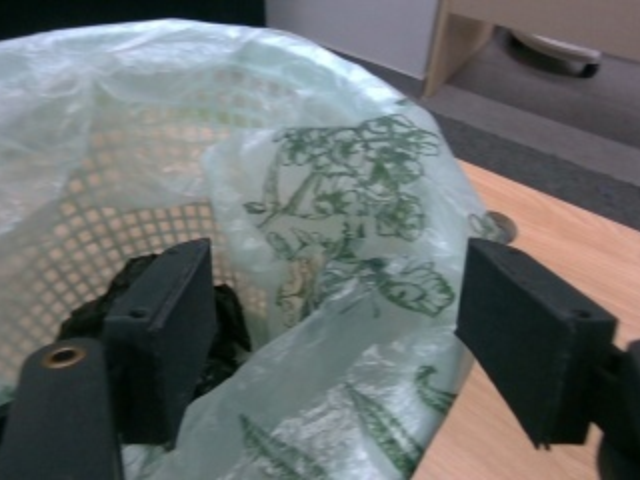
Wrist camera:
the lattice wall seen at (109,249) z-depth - 262 millimetres
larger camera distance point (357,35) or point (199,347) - point (357,35)
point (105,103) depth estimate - 223 millimetres
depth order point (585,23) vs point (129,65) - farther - point (585,23)
